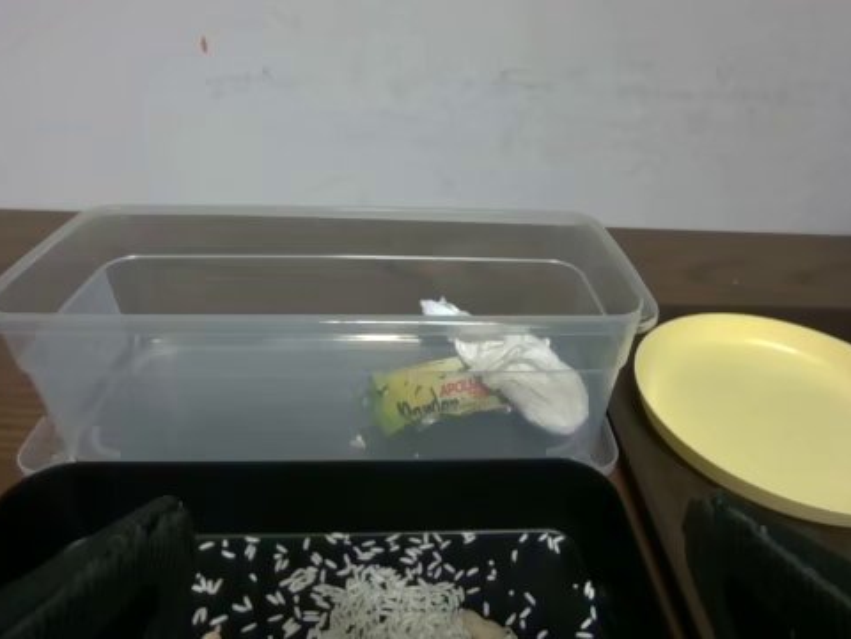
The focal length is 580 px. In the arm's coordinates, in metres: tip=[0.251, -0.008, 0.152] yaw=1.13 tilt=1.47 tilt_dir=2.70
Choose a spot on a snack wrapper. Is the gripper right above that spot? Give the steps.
Snack wrapper: pixel (429, 394)
Going straight down, the gripper lands: below the picture
Gap right in the picture: about 0.003 m
Gap up in the picture: about 0.162 m
Picture right, in the arm's axes = (cos(yaw), sin(yaw)) = (cos(1.13), sin(1.13)) = (0.427, 0.904)
Picture up, in the arm's axes = (-sin(yaw), cos(yaw)) = (-0.904, 0.427)
Move = gap right * picture right + gap up * picture up = 0.003 * (0.427, 0.904) + 0.162 * (-0.904, 0.427) = (-0.145, 0.072) m
Target = tip + move = (0.251, -0.008) + (-0.145, 0.072) = (0.106, 0.064) m
Length of the move = sqrt((-0.145)^2 + 0.072^2) = 0.162 m
Lined up (within 0.02 m)? 0.162 >= 0.02, so no
